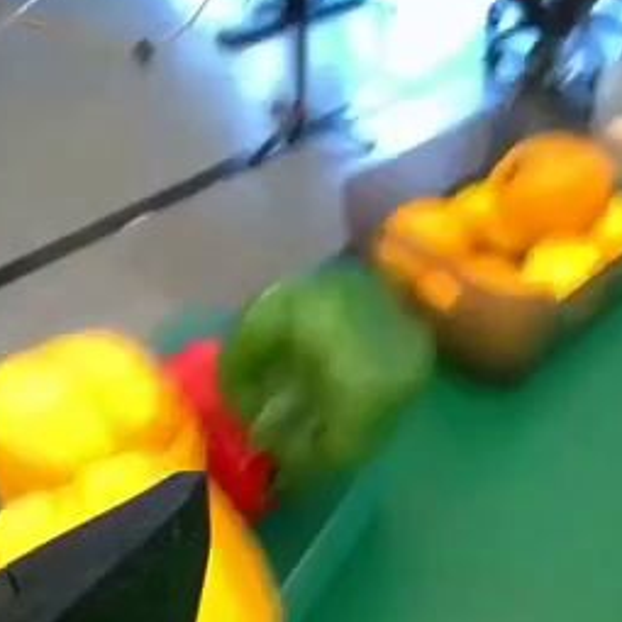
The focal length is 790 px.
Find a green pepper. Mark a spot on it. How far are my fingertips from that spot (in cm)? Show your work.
Where the fingertips would meet: pixel (439, 509), depth: about 11.0 cm
Green pepper: pixel (328, 350), depth: about 27.9 cm
Ahead = object depth - fingertip depth = 27.9 - 11.0 = 16.9 cm
Right of the fingertips: about -2.3 cm
Down from the fingertips: about -2.6 cm
Distance = sqrt(ahead^2 + right^2 + down^2) = sqrt(16.9^2 + (-2.3)^2 + (-2.6)^2) = 17.3 cm
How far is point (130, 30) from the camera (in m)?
2.781
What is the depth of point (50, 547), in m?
0.077
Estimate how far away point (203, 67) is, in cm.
261.5
